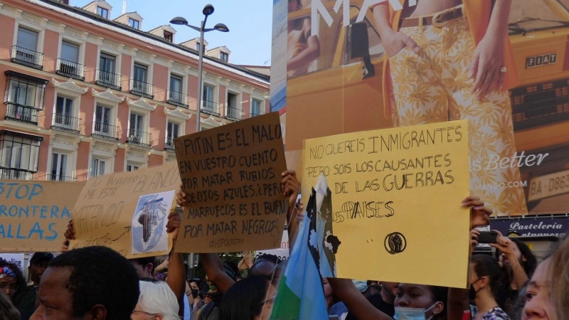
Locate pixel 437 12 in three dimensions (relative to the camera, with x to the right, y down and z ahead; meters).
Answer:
(3.16, -3.05, 13.47)

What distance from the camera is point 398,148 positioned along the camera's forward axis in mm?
3002

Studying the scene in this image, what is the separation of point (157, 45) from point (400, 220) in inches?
1232

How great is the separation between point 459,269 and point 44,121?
28.3 m

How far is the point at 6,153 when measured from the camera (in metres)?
27.0

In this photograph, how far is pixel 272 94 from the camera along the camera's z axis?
18516 millimetres

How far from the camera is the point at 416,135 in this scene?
9.64 feet

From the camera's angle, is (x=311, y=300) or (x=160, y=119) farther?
(x=160, y=119)

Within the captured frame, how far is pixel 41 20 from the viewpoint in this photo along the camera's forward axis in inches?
1110

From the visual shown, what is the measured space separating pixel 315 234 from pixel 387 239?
327 millimetres

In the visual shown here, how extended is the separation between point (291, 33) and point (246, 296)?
14416 mm

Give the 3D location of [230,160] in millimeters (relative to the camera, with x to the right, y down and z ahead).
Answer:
(-307, 2, 3678)

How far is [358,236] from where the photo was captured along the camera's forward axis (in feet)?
9.80

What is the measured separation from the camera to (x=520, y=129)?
1142cm

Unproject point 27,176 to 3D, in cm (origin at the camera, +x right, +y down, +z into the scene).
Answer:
(-1092, 68, 2764)

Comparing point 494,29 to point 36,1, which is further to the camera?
point 36,1

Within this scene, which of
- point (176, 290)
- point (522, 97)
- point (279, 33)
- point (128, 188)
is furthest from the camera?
point (279, 33)

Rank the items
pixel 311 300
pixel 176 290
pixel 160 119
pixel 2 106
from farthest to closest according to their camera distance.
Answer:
pixel 160 119, pixel 2 106, pixel 176 290, pixel 311 300

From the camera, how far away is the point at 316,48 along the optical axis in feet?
52.5

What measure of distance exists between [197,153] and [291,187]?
79 centimetres

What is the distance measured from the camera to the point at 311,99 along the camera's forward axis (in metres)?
15.8

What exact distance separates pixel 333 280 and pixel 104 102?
2916cm
